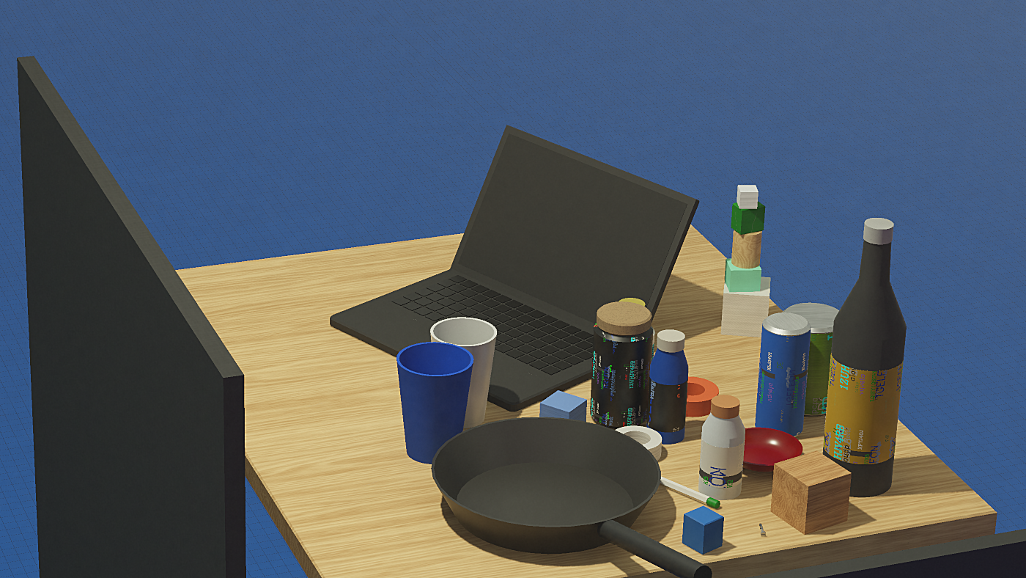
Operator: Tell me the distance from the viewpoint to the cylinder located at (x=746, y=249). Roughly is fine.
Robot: 11ft
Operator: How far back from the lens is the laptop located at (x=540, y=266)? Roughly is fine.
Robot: 12ft
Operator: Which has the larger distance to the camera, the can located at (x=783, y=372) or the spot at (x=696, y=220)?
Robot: the spot at (x=696, y=220)
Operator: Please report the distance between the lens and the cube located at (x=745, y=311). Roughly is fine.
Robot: 11ft
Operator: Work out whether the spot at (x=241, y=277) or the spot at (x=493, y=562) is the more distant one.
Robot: the spot at (x=241, y=277)
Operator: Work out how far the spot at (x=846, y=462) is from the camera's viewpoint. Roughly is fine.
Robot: 10ft
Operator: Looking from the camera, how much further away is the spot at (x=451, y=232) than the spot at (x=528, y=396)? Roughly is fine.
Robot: 8ft
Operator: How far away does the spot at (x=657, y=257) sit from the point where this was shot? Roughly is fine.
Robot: 11ft
